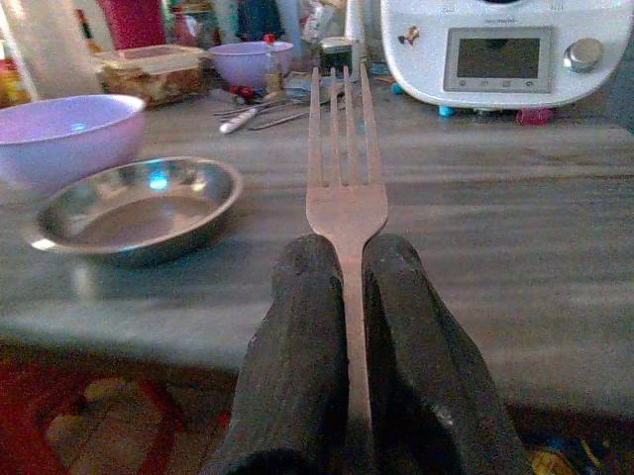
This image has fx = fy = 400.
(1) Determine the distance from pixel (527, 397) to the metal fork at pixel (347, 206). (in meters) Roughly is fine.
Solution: Approximately 0.12 m
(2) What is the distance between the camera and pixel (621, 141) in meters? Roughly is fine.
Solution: Approximately 0.40 m
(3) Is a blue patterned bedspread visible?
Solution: Nope
